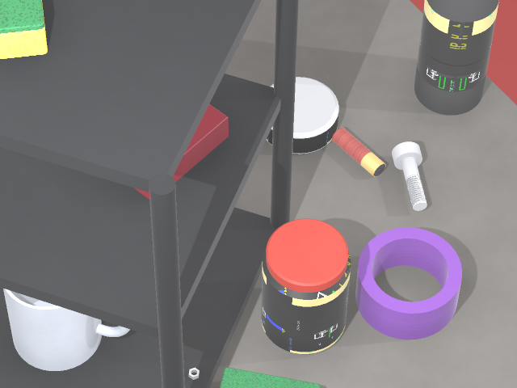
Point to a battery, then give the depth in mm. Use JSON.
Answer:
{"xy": [359, 152], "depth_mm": 1882}

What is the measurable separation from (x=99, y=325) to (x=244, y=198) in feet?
0.784

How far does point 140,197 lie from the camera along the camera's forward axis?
1.586m

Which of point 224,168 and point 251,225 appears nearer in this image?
point 224,168

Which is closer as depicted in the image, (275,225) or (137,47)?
(137,47)

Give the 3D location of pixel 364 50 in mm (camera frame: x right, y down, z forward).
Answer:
(119, -161, 1991)

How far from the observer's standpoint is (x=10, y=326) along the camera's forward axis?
1749 millimetres

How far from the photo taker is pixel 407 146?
6.136 feet

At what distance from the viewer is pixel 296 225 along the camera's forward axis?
5.556 feet

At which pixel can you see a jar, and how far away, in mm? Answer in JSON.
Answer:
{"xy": [305, 286], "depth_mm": 1655}

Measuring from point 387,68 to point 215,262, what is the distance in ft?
1.090

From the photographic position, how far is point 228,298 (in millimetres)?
1771

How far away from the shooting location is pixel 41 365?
1714 mm

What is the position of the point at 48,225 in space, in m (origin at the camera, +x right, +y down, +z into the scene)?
(-0.186, 0.027, 1.567)

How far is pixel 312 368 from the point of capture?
174.2cm

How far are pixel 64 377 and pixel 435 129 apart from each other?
498mm

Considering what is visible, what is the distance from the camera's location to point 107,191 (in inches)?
62.57

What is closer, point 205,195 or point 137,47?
point 137,47

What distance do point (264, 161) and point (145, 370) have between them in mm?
294
